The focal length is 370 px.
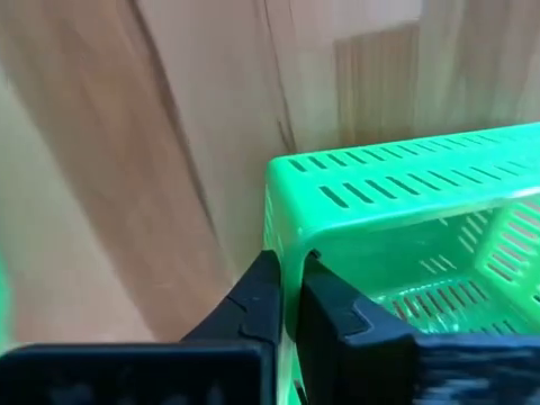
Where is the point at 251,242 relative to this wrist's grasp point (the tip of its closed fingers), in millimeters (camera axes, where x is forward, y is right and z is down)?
(50, -12, -1)

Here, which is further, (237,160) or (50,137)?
(237,160)

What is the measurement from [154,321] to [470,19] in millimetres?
179

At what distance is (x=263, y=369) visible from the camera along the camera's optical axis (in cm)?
3.5

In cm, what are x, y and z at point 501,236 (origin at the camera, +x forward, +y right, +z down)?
(17.5, 10.7, 1.6)

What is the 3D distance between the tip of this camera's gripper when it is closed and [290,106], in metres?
0.058

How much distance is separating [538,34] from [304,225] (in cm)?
13.6

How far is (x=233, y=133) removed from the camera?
131mm

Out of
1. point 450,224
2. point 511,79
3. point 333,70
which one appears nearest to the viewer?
point 333,70

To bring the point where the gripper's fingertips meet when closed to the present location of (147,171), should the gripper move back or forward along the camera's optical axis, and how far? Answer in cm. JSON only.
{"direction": "forward", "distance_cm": 2.0}

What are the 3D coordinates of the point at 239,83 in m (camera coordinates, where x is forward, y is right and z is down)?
(0.123, -0.011, -0.040)

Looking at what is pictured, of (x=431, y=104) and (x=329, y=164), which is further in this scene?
(x=431, y=104)

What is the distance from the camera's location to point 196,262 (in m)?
0.157

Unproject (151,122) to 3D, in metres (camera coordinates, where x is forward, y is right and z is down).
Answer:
(0.120, -0.040, -0.027)

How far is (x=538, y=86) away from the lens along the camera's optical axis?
0.161m

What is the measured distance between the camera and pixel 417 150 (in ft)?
0.413

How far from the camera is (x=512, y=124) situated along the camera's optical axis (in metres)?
0.169

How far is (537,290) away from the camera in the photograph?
0.540ft

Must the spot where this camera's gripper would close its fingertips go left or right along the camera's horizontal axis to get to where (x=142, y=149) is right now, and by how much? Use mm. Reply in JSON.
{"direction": "left", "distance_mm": 48}

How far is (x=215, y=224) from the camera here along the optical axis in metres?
0.149

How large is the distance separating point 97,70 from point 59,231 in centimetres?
6.1

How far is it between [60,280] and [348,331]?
12.6 cm

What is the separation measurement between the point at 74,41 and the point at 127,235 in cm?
7.1

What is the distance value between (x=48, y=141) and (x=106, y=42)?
0.037 meters

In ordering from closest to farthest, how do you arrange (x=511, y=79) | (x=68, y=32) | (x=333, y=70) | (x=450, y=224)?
1. (x=68, y=32)
2. (x=333, y=70)
3. (x=511, y=79)
4. (x=450, y=224)

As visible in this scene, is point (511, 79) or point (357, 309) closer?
point (357, 309)

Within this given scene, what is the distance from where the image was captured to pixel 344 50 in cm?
12.8
